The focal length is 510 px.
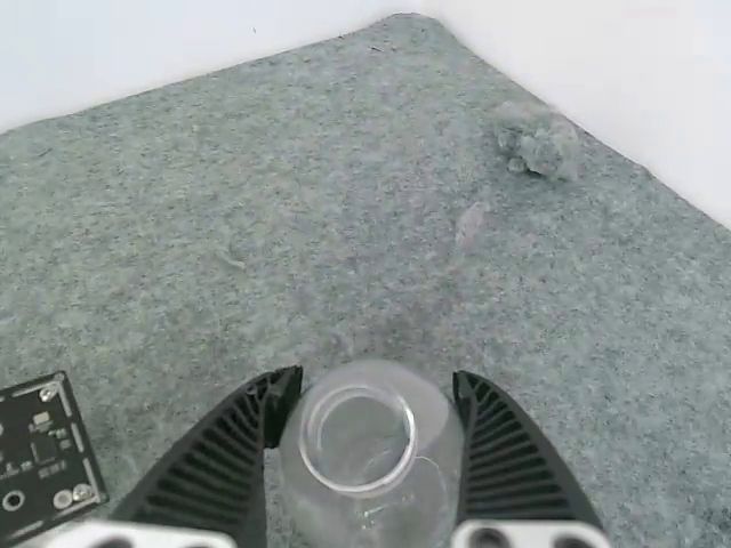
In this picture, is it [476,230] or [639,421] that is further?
[476,230]

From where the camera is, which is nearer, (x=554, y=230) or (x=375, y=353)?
(x=375, y=353)

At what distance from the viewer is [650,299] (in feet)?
1.14

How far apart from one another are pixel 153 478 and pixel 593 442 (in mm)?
260

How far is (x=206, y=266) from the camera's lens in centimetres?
33.3

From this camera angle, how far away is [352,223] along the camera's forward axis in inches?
14.36

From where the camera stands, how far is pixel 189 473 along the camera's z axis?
89 mm

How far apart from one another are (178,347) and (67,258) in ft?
0.34

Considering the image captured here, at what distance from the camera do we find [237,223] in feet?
1.17

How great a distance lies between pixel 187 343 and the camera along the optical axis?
29.9 cm

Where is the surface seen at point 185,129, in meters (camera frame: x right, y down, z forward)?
(-0.152, -0.116, 0.411)

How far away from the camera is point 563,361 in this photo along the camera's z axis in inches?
12.34

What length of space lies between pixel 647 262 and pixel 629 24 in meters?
0.19

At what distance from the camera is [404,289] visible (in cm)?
33.5

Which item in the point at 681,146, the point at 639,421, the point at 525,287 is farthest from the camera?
the point at 681,146

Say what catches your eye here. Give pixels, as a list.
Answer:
- clear bottle [355,442]

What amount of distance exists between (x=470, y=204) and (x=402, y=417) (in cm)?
28.9

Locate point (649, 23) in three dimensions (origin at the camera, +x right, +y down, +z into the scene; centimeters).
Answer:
(20.7, -19.1, 39.0)
